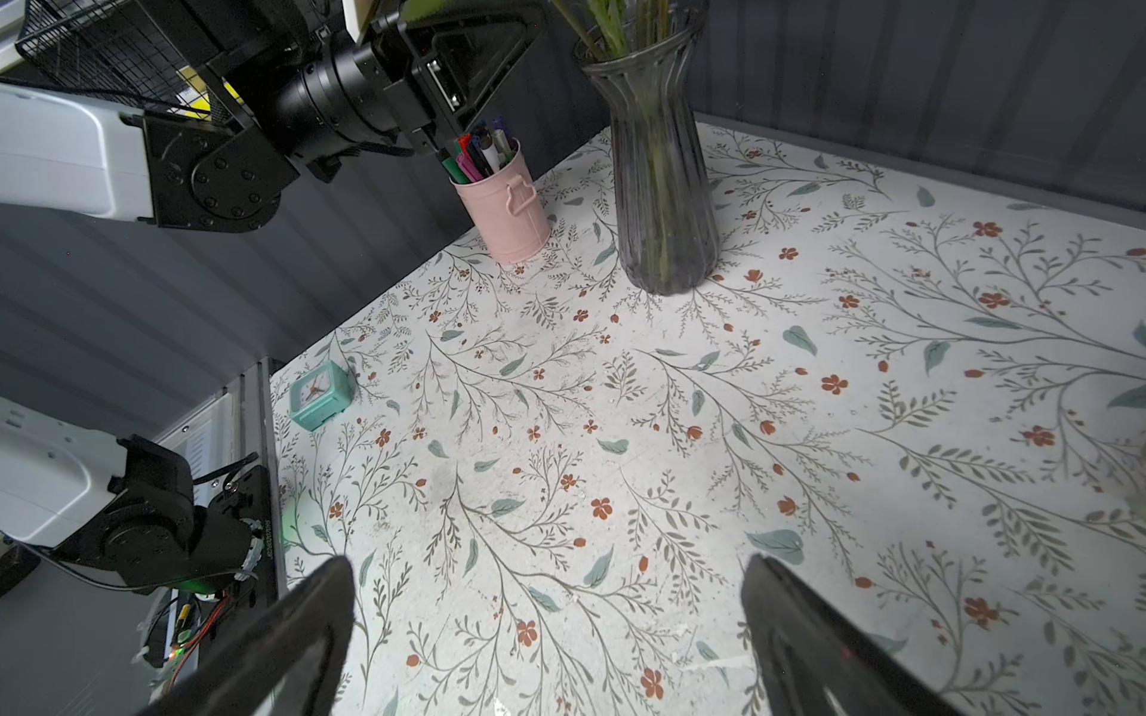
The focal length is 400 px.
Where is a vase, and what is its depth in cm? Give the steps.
Pixel: (666, 225)
Opposite edges: (641, 49), (657, 293)
Apparent span = √((657 - 641)² + (293 - 49)²) = 245 px
True span ≈ 20.0 cm
Distance = focal length × true span / apparent span = 400 × 20.0 / 245 = 32.7 cm
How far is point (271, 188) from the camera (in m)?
0.260
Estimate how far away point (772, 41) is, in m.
0.488
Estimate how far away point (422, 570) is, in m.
0.335
